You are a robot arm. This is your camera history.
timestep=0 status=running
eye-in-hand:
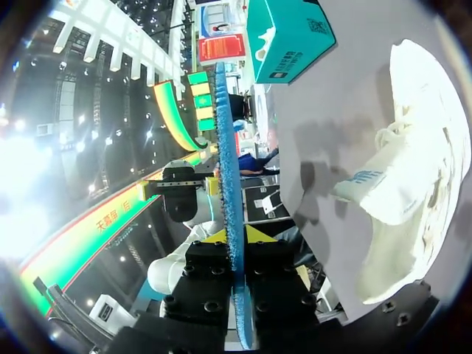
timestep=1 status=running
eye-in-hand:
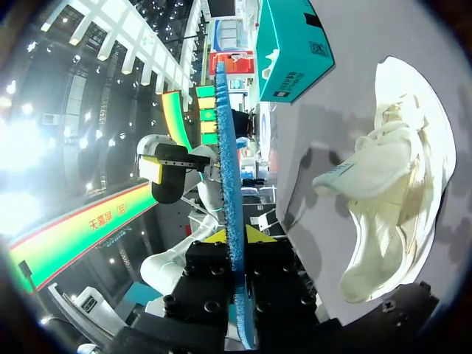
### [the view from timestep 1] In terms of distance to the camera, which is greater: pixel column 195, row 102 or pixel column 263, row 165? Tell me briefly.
pixel column 195, row 102

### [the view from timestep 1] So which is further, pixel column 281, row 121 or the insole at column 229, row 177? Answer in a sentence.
Pixel column 281, row 121, it's more distant.

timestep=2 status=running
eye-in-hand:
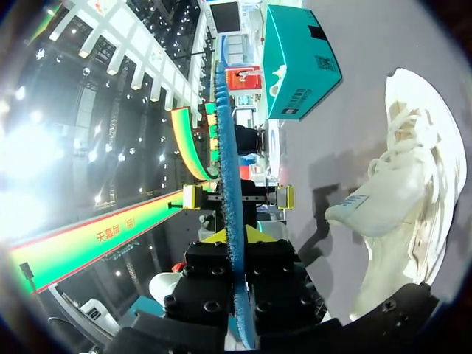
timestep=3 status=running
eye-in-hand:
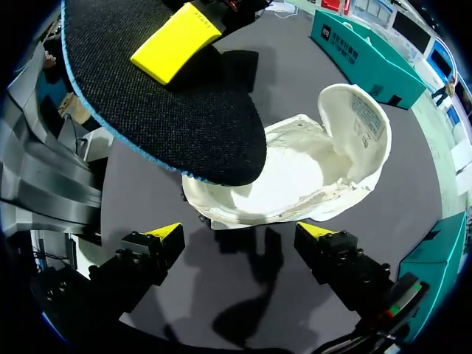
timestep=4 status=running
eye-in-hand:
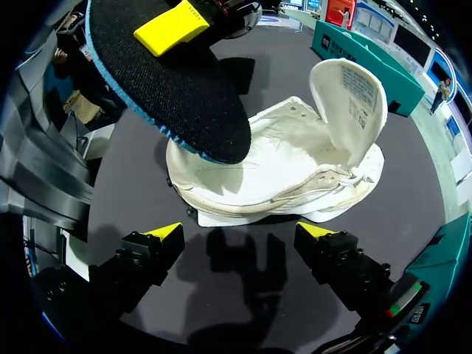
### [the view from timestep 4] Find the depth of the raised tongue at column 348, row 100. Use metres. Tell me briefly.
Roughly 0.09m.

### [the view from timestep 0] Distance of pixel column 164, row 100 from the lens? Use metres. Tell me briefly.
About 6.46m from the camera.

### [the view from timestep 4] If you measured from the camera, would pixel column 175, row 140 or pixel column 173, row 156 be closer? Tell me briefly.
Closer: pixel column 175, row 140

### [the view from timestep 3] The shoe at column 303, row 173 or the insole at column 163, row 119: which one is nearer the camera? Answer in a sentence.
The insole is the nearer one.

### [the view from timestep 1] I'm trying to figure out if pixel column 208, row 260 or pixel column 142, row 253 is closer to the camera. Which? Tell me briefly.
Pixel column 208, row 260, I think.

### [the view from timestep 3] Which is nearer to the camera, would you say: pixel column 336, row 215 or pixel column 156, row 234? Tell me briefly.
Closer: pixel column 156, row 234

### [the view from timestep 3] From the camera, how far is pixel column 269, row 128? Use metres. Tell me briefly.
Estimated at 0.15m.

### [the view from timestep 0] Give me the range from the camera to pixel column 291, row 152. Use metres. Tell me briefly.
0.67m from the camera.

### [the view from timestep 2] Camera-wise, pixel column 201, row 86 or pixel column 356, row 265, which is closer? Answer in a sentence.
I'd say pixel column 356, row 265.

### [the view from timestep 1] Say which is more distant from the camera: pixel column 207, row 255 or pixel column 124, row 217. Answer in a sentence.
I think pixel column 124, row 217.

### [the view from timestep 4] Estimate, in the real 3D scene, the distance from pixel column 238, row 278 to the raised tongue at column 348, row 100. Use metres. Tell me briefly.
Just about 0.22m.

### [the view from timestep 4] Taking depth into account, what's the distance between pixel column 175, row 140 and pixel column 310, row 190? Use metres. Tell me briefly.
Around 0.10m, point to point.

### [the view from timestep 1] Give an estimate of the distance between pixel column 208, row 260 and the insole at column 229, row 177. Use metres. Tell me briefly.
Around 0.04m, point to point.

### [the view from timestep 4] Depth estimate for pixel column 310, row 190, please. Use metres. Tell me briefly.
0.11m.

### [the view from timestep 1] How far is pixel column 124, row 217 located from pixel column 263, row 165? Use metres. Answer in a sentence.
The distance is about 5.57m.

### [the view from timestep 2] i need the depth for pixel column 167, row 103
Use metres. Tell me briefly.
Close to 6.67m.

